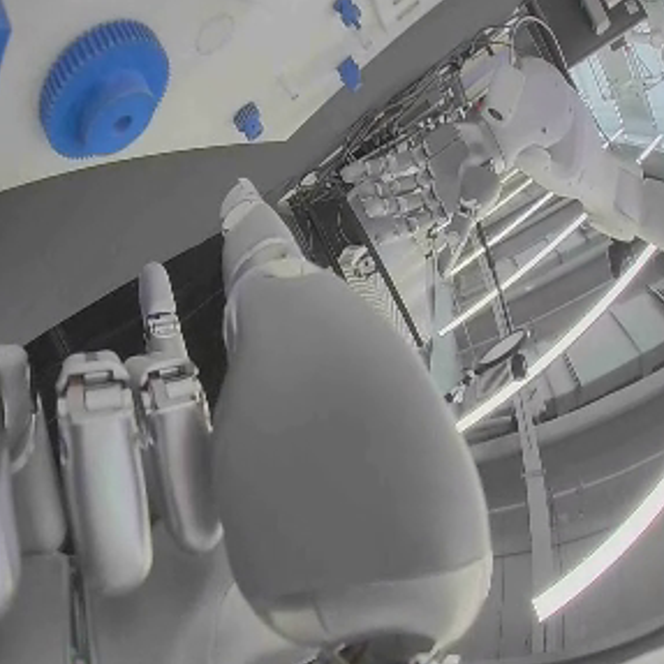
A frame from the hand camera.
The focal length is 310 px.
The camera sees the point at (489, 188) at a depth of 33 cm.
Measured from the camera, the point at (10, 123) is 7 cm away.
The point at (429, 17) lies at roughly 30 cm from the camera.
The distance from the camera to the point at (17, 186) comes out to 10 cm.
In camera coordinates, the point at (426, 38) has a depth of 37 cm.
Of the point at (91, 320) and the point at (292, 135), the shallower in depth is the point at (292, 135).
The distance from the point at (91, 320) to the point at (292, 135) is 60 cm.
